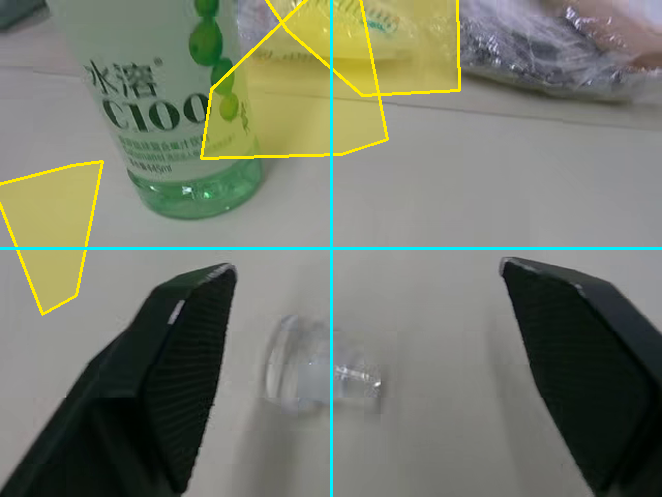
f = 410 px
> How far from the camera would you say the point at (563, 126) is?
About 23.4 centimetres.
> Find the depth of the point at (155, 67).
The point at (155, 67) sits about 13.4 centimetres away.
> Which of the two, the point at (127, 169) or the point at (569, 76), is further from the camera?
The point at (569, 76) sits farther back.
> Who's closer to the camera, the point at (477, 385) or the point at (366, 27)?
I'd say the point at (477, 385).
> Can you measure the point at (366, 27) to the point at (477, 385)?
I get 21.9 centimetres.
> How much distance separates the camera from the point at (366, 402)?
Close to 12.3 centimetres.
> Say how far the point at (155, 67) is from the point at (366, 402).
Just about 12.8 centimetres.
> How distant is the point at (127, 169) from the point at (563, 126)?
Around 23.3 centimetres.
